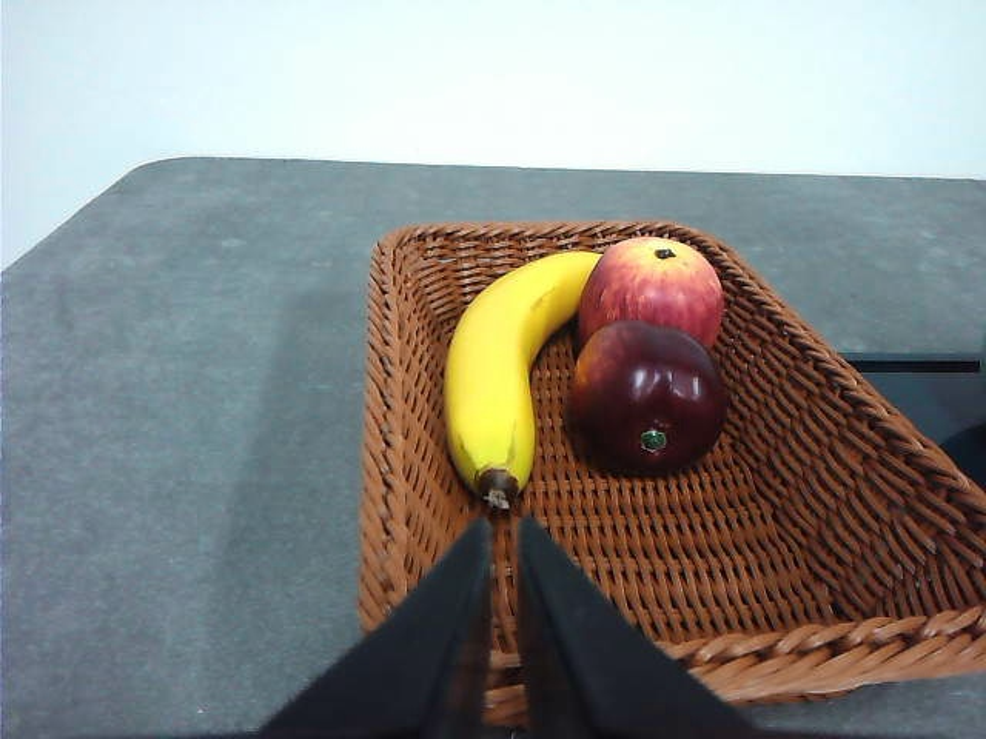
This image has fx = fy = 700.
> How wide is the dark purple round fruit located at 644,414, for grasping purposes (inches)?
2.5
